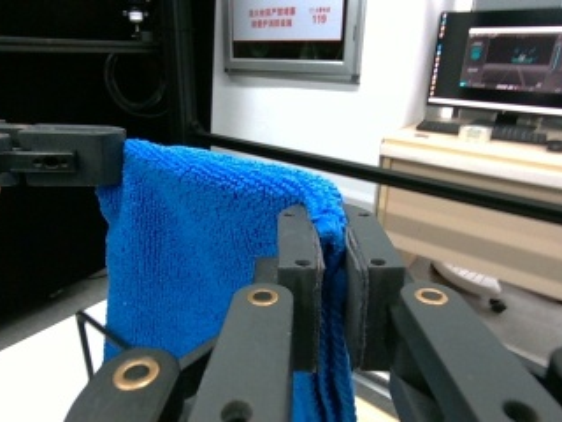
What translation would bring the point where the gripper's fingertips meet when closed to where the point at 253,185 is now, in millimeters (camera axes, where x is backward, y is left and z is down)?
(-29, 21, -16)

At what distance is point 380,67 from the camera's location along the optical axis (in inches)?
51.00

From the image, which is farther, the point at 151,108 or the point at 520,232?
the point at 151,108

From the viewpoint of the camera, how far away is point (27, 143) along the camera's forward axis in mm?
159

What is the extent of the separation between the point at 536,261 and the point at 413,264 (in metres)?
0.80

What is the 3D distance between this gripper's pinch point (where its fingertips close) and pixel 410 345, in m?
0.05

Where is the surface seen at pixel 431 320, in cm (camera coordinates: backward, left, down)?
(-6.2, -2.5, 1.8)

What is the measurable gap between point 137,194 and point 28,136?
4.9 cm

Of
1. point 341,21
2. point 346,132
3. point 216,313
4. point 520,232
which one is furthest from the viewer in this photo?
point 346,132

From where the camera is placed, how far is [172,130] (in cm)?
148.2

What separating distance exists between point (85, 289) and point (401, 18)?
1.64 meters

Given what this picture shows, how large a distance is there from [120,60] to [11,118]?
1.337ft

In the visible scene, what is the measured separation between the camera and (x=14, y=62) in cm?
114.3

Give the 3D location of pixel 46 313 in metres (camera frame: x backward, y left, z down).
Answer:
(-1.506, 0.918, 0.403)

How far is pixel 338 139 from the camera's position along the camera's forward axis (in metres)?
1.45

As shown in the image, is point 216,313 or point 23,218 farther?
point 23,218

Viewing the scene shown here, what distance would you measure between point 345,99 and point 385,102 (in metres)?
0.15

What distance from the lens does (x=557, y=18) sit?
49.75 inches

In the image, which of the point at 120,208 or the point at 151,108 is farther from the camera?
the point at 151,108

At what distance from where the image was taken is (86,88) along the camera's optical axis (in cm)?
131.9

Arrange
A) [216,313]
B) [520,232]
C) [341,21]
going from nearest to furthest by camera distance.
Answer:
1. [216,313]
2. [520,232]
3. [341,21]

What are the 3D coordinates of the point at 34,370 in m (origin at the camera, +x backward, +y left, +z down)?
(-0.503, 0.323, 0.208)

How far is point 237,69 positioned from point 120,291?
1.55 meters

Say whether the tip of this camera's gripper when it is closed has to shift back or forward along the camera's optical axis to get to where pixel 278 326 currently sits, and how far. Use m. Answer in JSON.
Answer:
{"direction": "back", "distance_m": 0.052}

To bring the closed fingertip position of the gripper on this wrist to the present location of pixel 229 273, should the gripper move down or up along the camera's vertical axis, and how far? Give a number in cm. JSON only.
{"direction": "down", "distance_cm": 2.0}

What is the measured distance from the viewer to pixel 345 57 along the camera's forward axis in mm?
1309

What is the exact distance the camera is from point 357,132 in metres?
1.39
